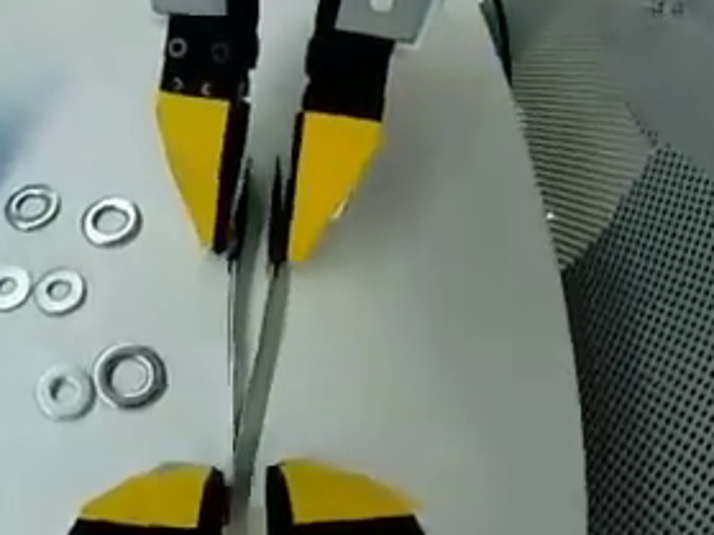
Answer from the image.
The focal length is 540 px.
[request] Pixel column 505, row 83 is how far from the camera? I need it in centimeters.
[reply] about 25.5 cm
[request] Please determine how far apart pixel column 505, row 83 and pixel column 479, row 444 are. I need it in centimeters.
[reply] about 18.3 cm
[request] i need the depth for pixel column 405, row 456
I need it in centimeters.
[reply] about 13.7 cm
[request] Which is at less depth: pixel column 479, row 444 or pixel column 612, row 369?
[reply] pixel column 479, row 444
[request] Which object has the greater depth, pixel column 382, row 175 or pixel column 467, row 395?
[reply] pixel column 382, row 175
